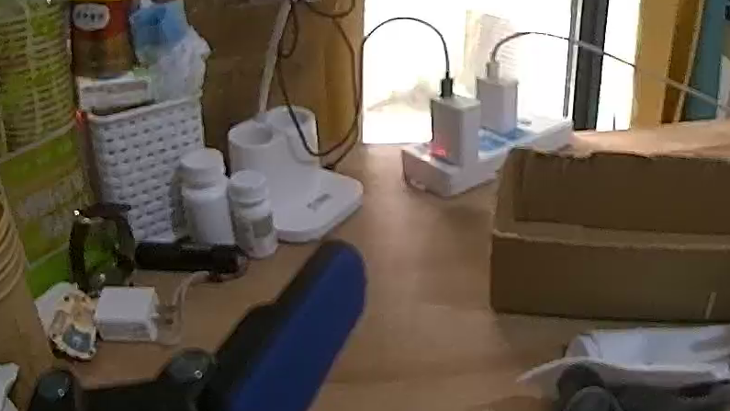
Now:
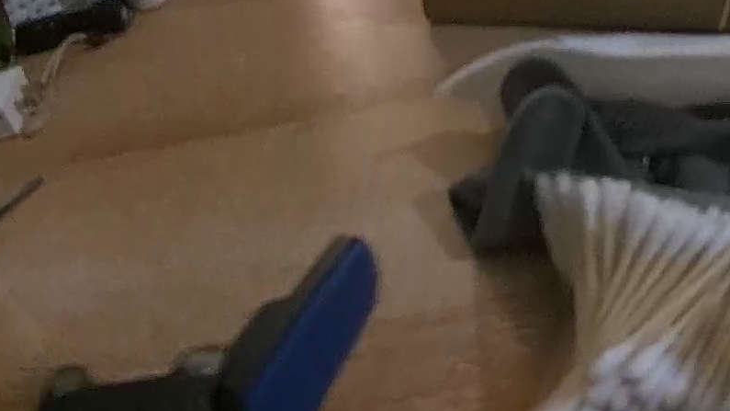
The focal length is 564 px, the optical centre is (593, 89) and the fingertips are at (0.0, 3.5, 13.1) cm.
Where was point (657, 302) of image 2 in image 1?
out of view
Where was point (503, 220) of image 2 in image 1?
out of view
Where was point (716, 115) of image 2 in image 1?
[694, 394]
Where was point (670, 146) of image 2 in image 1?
out of view
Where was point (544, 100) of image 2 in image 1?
[587, 395]
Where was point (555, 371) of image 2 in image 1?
out of view
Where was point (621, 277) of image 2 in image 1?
out of view
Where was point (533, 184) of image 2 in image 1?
out of view
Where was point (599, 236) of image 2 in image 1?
out of view
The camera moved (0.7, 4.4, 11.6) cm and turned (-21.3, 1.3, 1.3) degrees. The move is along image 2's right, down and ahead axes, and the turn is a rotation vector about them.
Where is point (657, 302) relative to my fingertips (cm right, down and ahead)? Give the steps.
Same point in image 1: out of view, so can't triangulate
Depth by eye ≈ 12.7 cm
Right of the camera ≈ 1.5 cm
Down from the camera ≈ 5.1 cm
From the fingertips = (right, down, depth) - fingertips = (1.5, 5.1, 12.7) - (0.0, 3.5, 13.1) = (1.5, 1.6, -0.4) cm
Between the fingers? maybe
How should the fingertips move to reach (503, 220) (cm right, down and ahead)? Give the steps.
Same point in image 1: out of view, so can't triangulate
Depth by eye ≈ 15.8 cm
Right of the camera ≈ -2.6 cm
Down from the camera ≈ 3.8 cm
From the fingertips = (right, down, depth) - fingertips = (-2.6, 3.8, 15.8) - (0.0, 3.5, 13.1) = (-2.6, 0.3, 2.7) cm
Between the fingers? no
